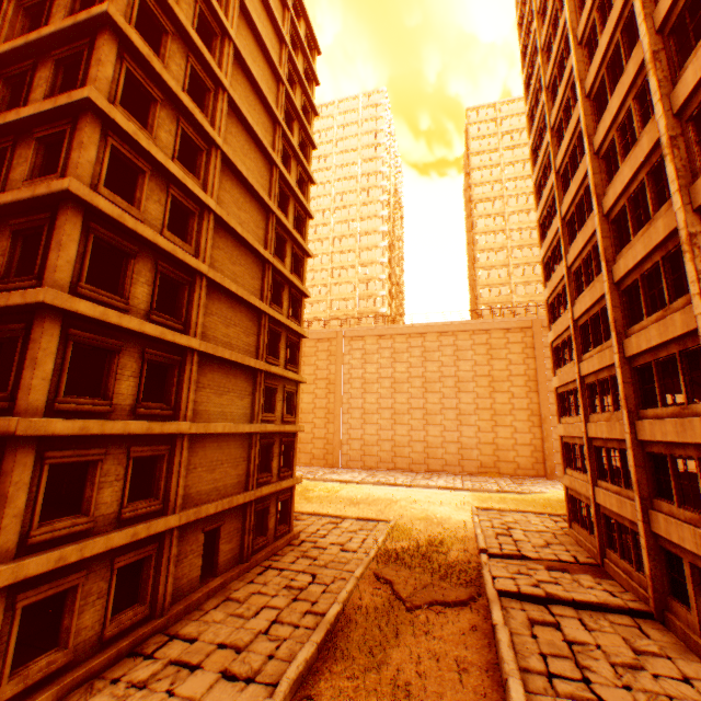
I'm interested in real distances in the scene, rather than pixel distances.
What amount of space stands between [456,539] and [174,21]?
2804 cm

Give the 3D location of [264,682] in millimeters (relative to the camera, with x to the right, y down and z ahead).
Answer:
(-2219, 8580, 9047)

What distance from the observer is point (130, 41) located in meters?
11.1

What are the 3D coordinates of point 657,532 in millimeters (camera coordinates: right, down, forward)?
(10122, 6008, 11547)

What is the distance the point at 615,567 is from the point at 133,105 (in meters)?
27.0

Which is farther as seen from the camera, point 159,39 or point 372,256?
point 372,256

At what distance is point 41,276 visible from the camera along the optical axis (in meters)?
9.16

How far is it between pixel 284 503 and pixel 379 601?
899 centimetres

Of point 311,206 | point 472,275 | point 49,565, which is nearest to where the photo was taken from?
point 49,565

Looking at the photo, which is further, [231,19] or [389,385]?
[389,385]

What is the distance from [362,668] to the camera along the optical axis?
32.2ft

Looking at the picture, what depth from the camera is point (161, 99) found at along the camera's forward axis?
12508 mm

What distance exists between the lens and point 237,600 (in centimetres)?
1323

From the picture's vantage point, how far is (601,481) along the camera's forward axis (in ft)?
53.0

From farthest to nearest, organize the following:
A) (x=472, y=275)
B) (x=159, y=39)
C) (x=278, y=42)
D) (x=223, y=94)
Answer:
(x=472, y=275), (x=278, y=42), (x=223, y=94), (x=159, y=39)

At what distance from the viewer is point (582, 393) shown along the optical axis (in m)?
17.9

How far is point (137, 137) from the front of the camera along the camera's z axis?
11.1m

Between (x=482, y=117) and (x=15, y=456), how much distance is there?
7440 cm

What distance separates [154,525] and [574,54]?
26.3 meters

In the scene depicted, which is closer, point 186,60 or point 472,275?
point 186,60

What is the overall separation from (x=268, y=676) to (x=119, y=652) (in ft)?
14.3

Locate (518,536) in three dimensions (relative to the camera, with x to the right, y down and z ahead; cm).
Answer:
(967, 1068, 2016)

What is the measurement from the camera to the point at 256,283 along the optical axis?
60.5 ft
